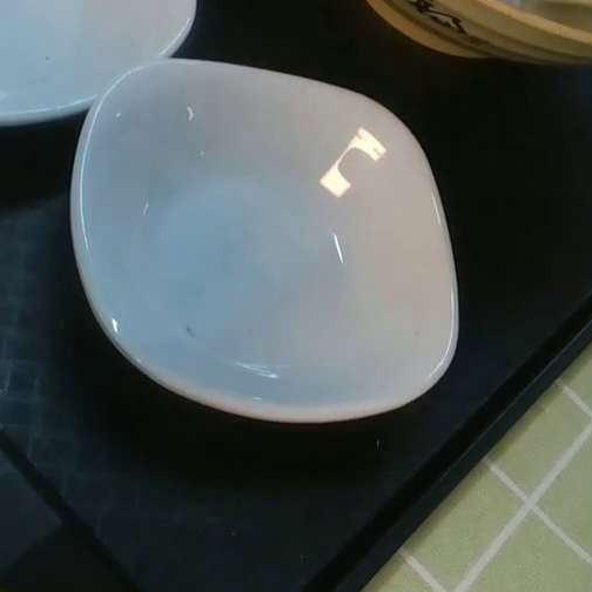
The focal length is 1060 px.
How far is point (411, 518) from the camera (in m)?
0.332
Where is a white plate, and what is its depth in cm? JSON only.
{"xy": [266, 264], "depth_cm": 35.2}
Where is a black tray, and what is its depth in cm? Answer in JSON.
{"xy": [187, 525], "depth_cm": 30.8}
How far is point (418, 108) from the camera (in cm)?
41.8
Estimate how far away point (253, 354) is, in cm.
33.5
